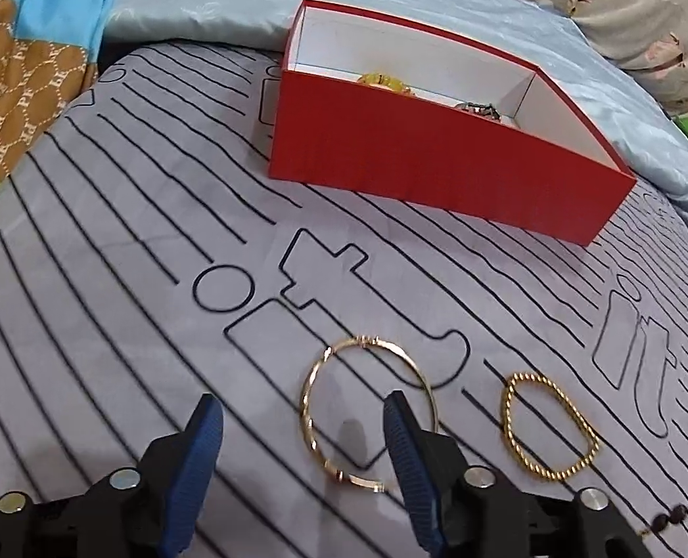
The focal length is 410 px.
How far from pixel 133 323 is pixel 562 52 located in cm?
88.4

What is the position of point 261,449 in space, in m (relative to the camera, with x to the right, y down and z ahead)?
(-0.028, 0.059, 0.129)

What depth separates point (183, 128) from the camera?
0.747ft

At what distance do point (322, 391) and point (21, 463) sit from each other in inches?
4.63

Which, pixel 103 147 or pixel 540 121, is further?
pixel 540 121

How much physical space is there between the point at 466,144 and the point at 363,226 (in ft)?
0.231

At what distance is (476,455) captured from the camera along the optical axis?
0.146m

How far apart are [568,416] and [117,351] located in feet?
0.664

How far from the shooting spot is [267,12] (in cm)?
31.1

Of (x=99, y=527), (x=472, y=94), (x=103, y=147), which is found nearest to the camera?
(x=99, y=527)

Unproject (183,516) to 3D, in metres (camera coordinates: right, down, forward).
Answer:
(-0.034, 0.052, 0.072)

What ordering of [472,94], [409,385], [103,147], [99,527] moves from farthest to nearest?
[472,94]
[103,147]
[409,385]
[99,527]

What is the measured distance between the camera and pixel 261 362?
0.149 m

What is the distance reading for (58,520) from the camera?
56 mm

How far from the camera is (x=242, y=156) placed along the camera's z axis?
22.1 centimetres

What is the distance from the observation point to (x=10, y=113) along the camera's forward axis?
231mm

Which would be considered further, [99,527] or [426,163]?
[426,163]

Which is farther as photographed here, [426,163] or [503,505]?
[426,163]

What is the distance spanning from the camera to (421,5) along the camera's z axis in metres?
0.491

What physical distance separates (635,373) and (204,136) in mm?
301

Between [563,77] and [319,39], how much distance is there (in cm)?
37.4

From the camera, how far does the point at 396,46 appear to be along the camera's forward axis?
12.44 inches

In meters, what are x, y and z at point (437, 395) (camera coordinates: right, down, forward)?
(0.039, 0.047, 0.159)
